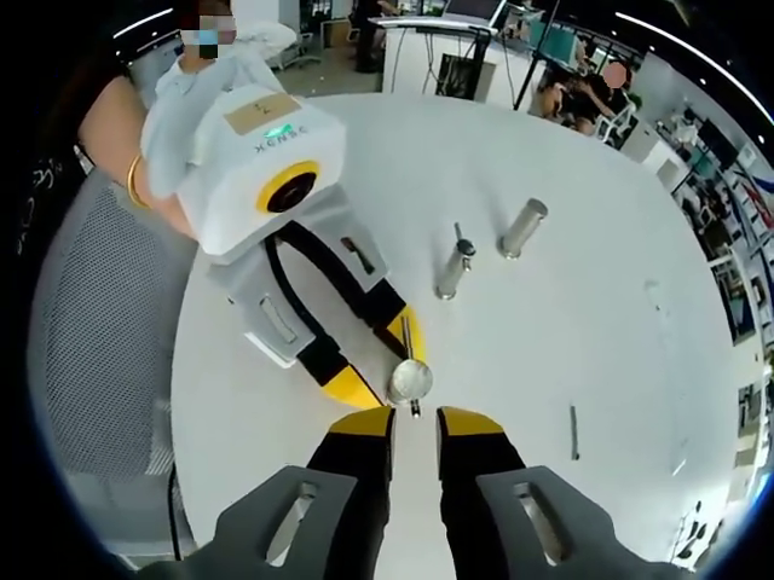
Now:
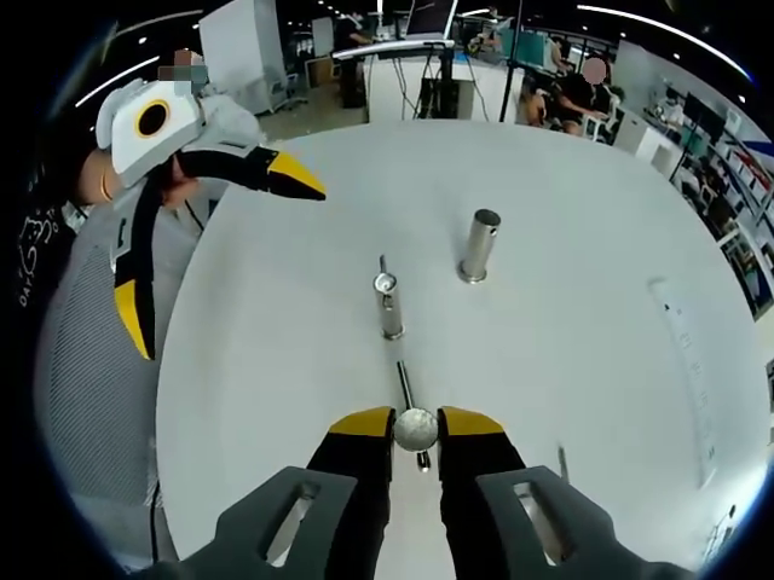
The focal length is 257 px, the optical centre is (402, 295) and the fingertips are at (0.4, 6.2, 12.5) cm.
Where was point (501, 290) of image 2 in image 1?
[532, 270]
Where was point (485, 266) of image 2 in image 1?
[522, 246]
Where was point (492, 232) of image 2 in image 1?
[540, 220]
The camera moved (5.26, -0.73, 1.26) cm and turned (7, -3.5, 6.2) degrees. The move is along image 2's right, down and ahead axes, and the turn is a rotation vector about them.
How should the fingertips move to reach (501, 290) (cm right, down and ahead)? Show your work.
In image 1: (532, 270)
Lens distortion: too large to triangulate
Depth ≈ 20.9 cm
Right of the camera ≈ 8.4 cm
Down from the camera ≈ -0.4 cm
Offset = (right, down, depth) - fingertips = (8.4, -0.4, 20.9) - (0.4, 6.2, 12.5) = (8.0, -6.6, 8.4) cm
Would the fingertips close on that exact spot? no
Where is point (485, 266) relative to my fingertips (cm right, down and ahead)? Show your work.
In image 1: (522, 246)
Lens distortion: too large to triangulate
Depth ≈ 20.2 cm
Right of the camera ≈ 6.8 cm
Down from the camera ≈ -2.3 cm
Offset = (right, down, depth) - fingertips = (6.8, -2.3, 20.2) - (0.4, 6.2, 12.5) = (6.4, -8.5, 7.7) cm
Would the fingertips close on that exact spot? no
